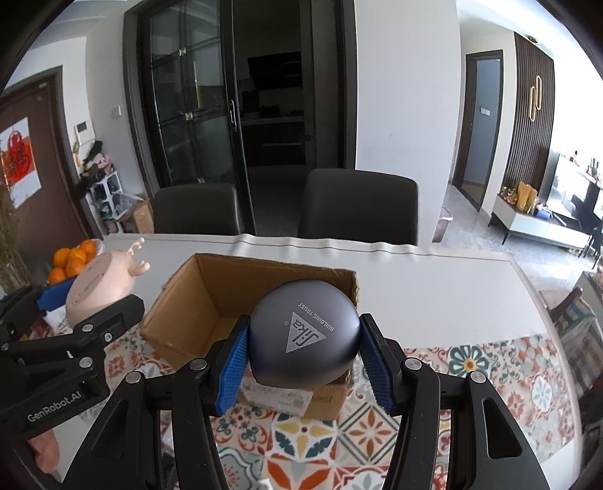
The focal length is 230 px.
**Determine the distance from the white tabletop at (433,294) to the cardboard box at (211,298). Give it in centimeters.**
43.4 centimeters or so.

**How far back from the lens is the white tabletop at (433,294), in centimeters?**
About 43.3 centimeters from the camera.

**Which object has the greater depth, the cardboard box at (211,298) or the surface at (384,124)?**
The surface at (384,124) lies farther out.

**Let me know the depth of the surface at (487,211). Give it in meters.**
Approximately 2.067 meters.

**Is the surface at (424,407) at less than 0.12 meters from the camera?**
yes

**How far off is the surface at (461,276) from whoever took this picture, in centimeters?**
The camera is 46.5 centimeters from the surface at (461,276).

